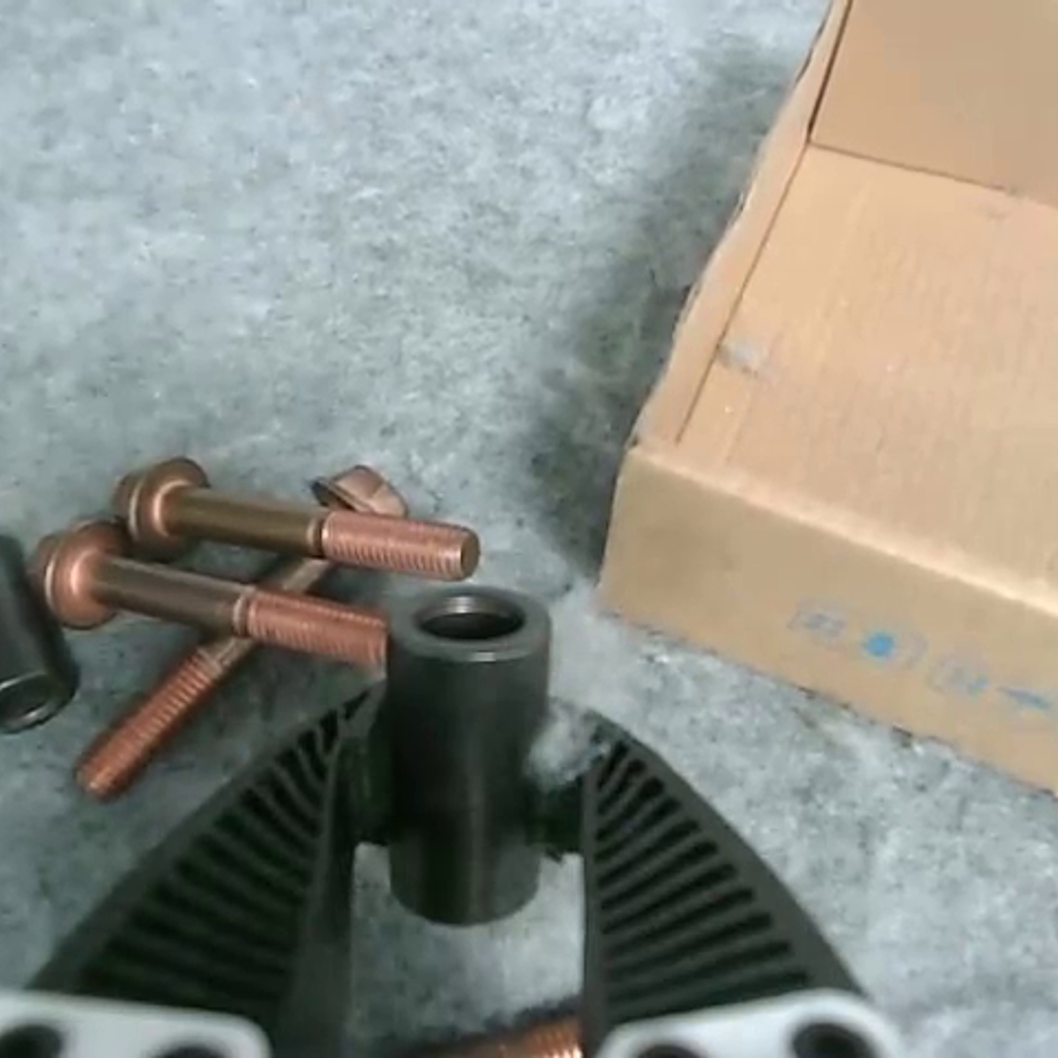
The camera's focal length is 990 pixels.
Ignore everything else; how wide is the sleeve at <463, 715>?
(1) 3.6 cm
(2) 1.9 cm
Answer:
2
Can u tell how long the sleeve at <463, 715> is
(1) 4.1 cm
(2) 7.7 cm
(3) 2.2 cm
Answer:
1
